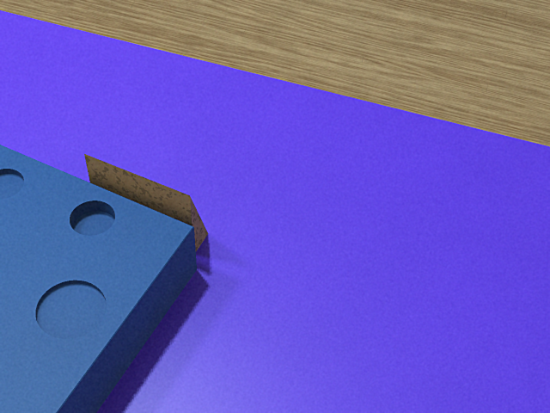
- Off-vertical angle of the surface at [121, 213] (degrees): 90
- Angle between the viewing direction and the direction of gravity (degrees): 40
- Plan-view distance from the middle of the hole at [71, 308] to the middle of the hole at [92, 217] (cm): 6.2
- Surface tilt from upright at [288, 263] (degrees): 90
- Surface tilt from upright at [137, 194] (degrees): 0
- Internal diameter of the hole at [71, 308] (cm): 3.7
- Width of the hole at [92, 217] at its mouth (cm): 2.6
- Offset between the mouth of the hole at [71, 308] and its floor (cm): 0.3
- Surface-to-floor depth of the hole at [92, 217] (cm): 0.9
